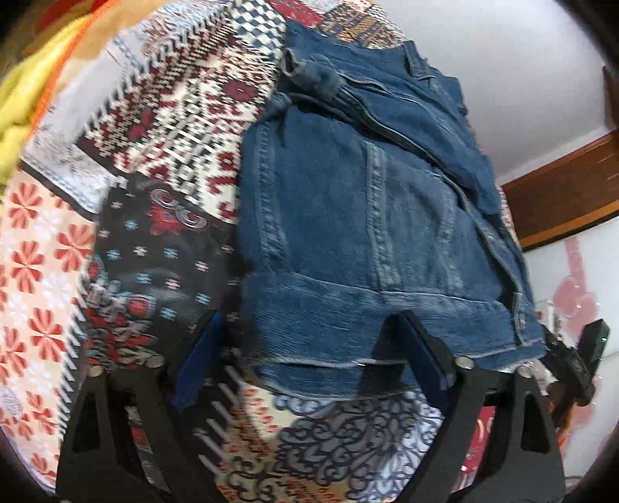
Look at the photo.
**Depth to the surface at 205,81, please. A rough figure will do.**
About 165 mm

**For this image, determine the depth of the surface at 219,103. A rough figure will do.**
About 167 mm

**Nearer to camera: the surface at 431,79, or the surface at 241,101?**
The surface at 241,101

